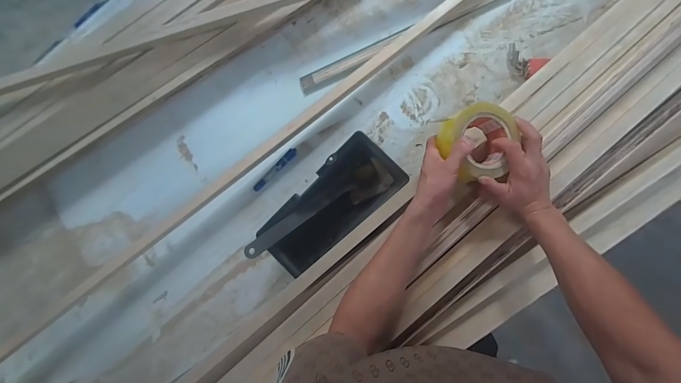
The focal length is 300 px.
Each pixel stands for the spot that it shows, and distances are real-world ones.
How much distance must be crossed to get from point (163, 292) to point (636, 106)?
105.2 centimetres

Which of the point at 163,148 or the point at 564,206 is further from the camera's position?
the point at 163,148

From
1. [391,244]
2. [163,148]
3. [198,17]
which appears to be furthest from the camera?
[163,148]

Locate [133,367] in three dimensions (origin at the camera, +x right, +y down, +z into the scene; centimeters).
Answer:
(-51.5, 43.8, 74.8)

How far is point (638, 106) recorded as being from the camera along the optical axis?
1.637 feet

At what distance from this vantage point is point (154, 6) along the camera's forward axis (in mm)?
753

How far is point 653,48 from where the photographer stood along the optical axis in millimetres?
491

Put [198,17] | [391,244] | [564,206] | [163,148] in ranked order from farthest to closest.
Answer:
[163,148] > [198,17] > [564,206] > [391,244]

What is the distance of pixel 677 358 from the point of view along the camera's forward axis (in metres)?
0.296

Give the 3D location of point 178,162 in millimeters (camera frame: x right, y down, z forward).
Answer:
(-415, -74, 767)

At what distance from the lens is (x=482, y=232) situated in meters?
0.518

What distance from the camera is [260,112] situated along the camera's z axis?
75.5cm

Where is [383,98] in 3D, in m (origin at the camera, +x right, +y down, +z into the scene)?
(0.098, -0.212, 0.688)

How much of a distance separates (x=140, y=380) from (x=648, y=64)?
122.2cm

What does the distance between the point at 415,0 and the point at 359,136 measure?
0.373 meters

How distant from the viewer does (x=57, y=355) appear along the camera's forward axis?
80.2cm

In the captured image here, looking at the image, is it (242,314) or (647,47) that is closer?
(647,47)

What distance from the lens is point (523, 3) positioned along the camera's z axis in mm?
648

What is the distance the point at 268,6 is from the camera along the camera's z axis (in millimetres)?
685

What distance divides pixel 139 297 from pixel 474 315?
792mm

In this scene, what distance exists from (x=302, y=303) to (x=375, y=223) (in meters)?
0.200

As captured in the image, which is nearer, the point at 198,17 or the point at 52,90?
the point at 198,17

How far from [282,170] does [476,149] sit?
42.4 cm
